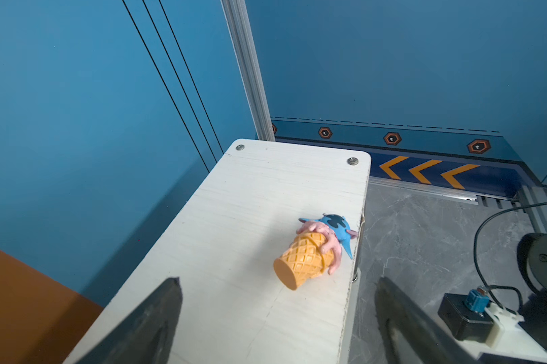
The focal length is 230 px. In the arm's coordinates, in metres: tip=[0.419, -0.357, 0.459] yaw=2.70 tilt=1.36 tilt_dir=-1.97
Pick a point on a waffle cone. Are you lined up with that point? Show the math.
Waffle cone: pixel (302, 262)
Where the gripper would land if lowered straight down: (306, 352)
Offset right in the picture ≈ 0.006 m
Offset up in the picture ≈ 0.036 m
Picture right, in the arm's axes = (cos(yaw), sin(yaw)) = (cos(2.70), sin(2.70)) = (-0.904, 0.427)
Picture up, in the arm's axes = (-sin(yaw), cos(yaw)) = (-0.427, -0.904)
Move = offset right × picture right + offset up × picture up = 0.006 × (-0.904, 0.427) + 0.036 × (-0.427, -0.904) = (-0.021, -0.030) m
New position = tip + move = (0.419, -0.357) + (-0.021, -0.030) = (0.398, -0.387) m
Distance to move = √((-0.021)² + (-0.030)²) = 0.037 m
Lined up (within 0.02 m)? 0.037 ≥ 0.02, so no
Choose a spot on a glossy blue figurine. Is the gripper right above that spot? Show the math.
Glossy blue figurine: pixel (336, 221)
Where the gripper would land if lowered straight down: (306, 352)
Offset right in the picture ≈ 0.035 m
Offset up in the picture ≈ 0.071 m
Picture right, in the arm's axes = (cos(yaw), sin(yaw)) = (cos(2.70), sin(2.70)) = (-0.904, 0.427)
Picture up, in the arm's axes = (-sin(yaw), cos(yaw)) = (-0.427, -0.904)
Move = offset right × picture right + offset up × picture up = 0.035 × (-0.904, 0.427) + 0.071 × (-0.427, -0.904) = (-0.062, -0.049) m
New position = tip + move = (0.419, -0.357) + (-0.062, -0.049) = (0.357, -0.406) m
Distance to move = √((-0.062)² + (-0.049)²) = 0.079 m
Lined up (within 0.02 m)? 0.079 ≥ 0.02, so no
